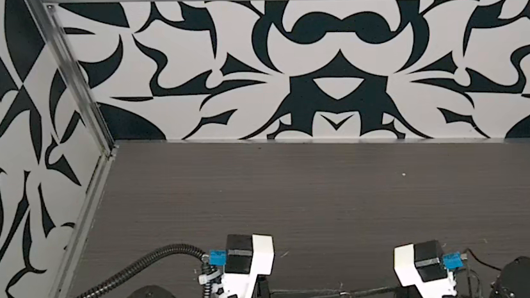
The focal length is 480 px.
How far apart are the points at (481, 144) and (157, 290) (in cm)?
100.3
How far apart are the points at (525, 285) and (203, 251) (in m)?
0.316
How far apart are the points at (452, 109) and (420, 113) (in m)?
0.080
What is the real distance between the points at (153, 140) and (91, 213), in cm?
25.0
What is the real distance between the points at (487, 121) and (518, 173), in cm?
15.3
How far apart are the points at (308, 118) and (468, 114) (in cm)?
40.4
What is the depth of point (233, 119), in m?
1.224
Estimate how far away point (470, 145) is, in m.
1.242
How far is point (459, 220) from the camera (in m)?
1.097
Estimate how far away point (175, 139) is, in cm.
127.0
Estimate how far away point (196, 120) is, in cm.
122.0
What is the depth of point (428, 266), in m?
0.466
